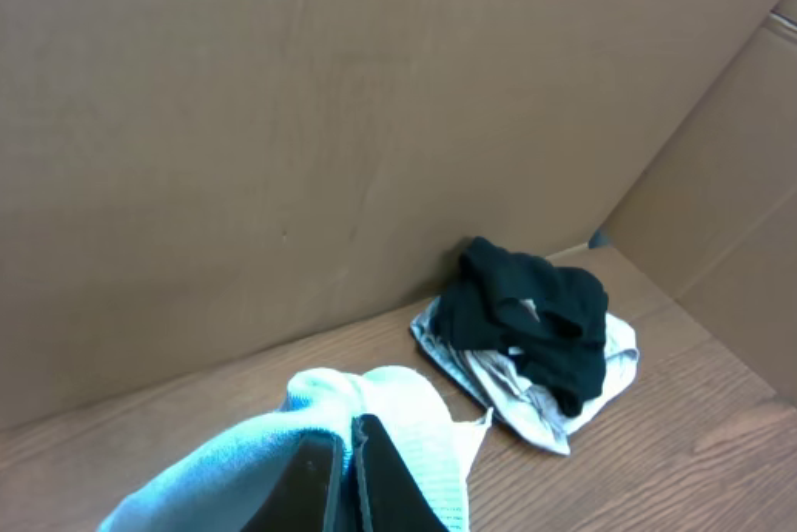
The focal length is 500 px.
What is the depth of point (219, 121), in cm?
38.7
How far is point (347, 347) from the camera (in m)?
0.75
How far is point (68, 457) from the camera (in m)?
0.56
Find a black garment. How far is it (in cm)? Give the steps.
Position in the image: (483, 321)
Edge pixels: (459, 273), (603, 359)
Apparent span = sqrt((603 - 459)^2 + (359 - 273)^2) = 168 px
Actual span: about 22.4 cm
Distance from the camera = focal length * actual span / apparent span = 500 * 22.4 / 168 = 66.7 cm
